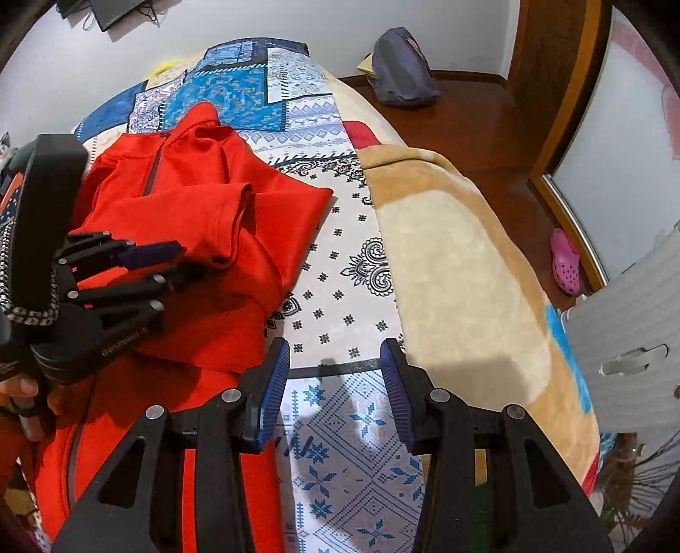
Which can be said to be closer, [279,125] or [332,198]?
[332,198]

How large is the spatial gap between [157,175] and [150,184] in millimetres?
14

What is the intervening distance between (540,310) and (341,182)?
210 mm

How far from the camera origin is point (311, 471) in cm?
12.7

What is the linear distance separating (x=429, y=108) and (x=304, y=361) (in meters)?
1.395

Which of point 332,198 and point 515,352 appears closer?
point 515,352

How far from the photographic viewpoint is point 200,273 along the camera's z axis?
0.165 meters

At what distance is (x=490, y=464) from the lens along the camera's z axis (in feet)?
0.184

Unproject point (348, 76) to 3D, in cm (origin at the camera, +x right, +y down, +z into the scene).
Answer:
(9.3, -116.3, 114.1)

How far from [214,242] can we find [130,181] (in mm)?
244

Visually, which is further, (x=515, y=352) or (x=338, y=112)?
(x=338, y=112)

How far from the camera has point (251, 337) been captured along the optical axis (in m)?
0.157

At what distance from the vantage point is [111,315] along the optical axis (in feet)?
0.299

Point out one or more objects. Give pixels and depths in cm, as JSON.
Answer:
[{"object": "tan blanket", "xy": [459, 264], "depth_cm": 17.6}, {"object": "patchwork sheet", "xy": [340, 264], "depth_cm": 19.3}]

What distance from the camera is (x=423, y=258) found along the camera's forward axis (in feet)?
0.593

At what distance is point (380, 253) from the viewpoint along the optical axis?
189 millimetres

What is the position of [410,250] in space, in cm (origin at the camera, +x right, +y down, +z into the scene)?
(5.8, -2.4, 18.5)

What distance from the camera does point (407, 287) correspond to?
17.4cm
